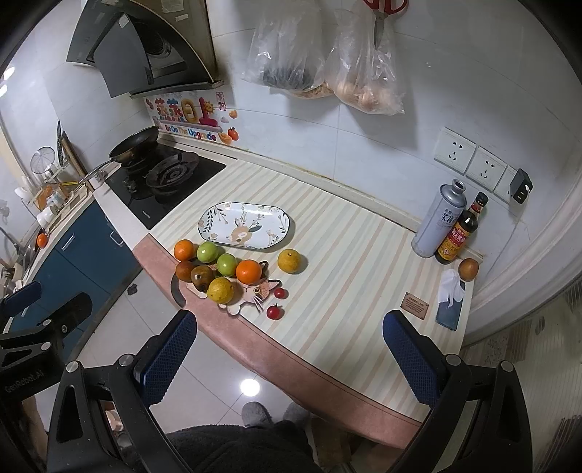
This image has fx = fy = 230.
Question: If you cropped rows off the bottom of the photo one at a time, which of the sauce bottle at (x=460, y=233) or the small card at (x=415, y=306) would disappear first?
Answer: the small card

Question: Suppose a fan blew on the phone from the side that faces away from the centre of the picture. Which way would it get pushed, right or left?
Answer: left

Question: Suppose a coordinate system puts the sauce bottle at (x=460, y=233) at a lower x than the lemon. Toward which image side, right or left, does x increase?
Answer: left

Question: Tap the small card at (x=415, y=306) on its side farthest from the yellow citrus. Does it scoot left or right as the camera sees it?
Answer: left

